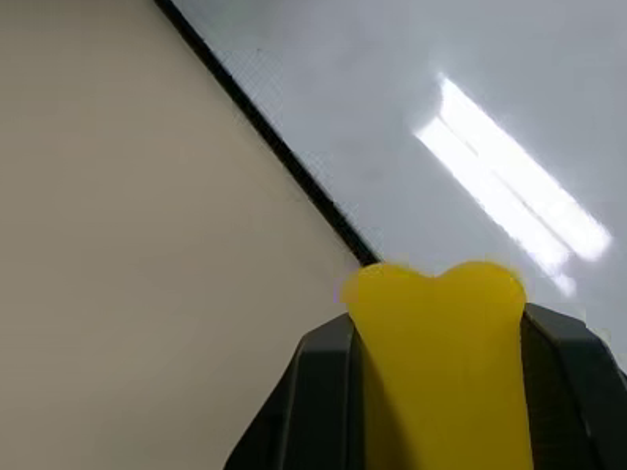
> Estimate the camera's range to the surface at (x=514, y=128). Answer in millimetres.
Close to 176mm.
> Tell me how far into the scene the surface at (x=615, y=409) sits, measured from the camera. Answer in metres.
Roughly 0.065m from the viewpoint.
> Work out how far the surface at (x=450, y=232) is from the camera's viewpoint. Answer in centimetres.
I'd say 17.4cm.
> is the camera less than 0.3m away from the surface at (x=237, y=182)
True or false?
True
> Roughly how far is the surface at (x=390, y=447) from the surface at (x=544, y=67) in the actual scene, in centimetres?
Roughly 13.5cm in a straight line.
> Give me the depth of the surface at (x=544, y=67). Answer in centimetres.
Close to 17.8cm.
